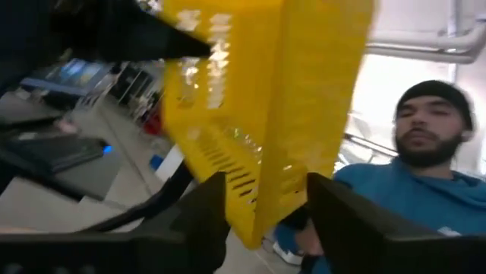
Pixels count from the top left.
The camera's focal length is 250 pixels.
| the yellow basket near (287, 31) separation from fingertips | 2.4 inches. |
